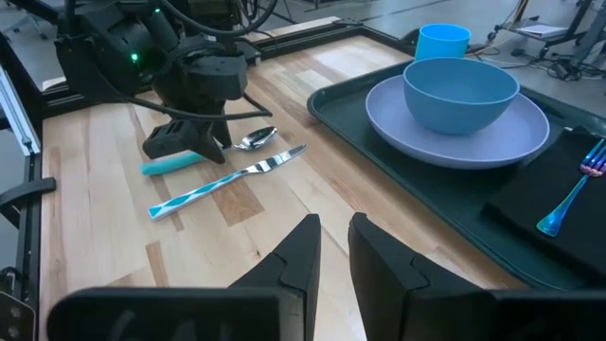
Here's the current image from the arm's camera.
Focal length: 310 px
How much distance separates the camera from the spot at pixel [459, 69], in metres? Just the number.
0.476

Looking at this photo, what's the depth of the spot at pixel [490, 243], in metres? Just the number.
0.318

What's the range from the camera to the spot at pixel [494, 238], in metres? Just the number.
0.323

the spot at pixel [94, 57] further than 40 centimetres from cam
no

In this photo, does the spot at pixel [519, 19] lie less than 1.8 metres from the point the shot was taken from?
no

